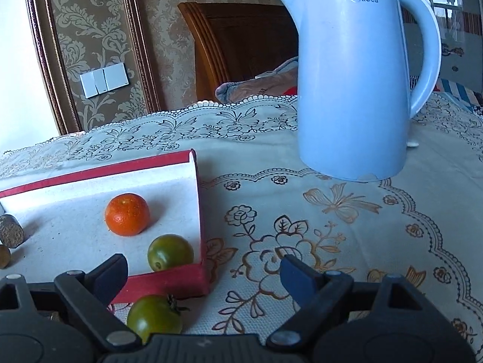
what is distance of the orange at pixel column 127, row 211 to the camera
(in inches) 9.8 inches
What gripper opening do I need for the orange at pixel column 127, row 211 (inches)? 1.7 inches
Guess how far the tray at pixel column 58, row 211 is from the lens. (in inches) 12.9 inches
Judging from the image, how far is the blue kettle at pixel column 356, row 103 from the tray at pixel column 58, row 211 (inches)? 14.7 inches
